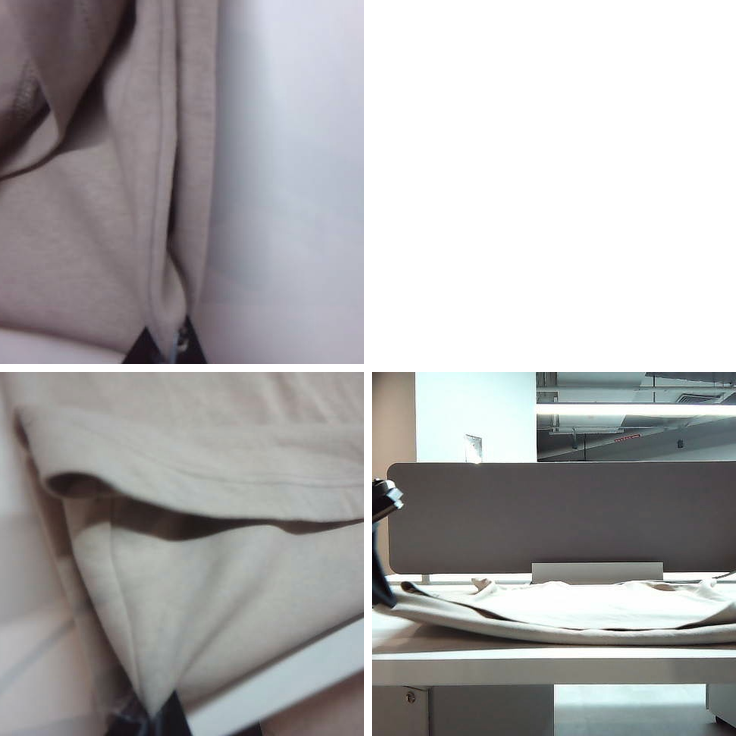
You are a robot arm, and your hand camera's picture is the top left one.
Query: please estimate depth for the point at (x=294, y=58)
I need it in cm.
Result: Close to 11.8 centimetres.
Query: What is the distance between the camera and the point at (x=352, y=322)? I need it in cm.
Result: 11.3 centimetres or so.
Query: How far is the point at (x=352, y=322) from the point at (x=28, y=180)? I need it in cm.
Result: roughly 12.4 centimetres
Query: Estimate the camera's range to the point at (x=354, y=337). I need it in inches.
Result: Close to 4.4 inches.
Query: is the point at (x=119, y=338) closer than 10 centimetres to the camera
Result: Nope.
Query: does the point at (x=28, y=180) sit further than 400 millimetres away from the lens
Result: Nope.
